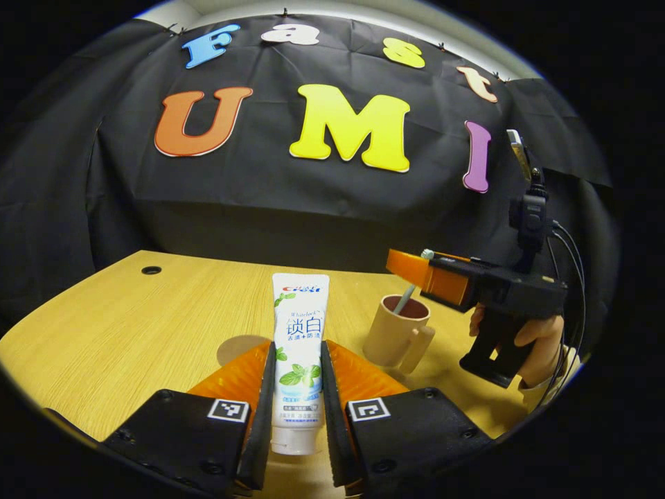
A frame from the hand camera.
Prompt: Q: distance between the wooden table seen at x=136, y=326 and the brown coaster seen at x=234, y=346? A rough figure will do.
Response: 17 cm.

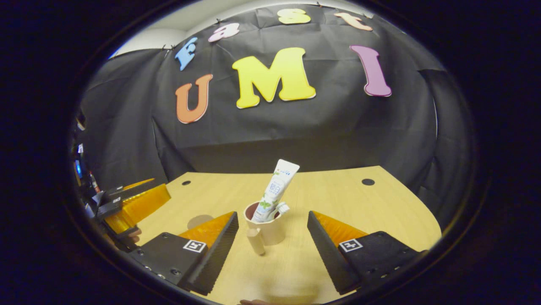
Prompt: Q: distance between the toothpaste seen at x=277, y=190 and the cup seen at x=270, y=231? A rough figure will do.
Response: 8 cm.

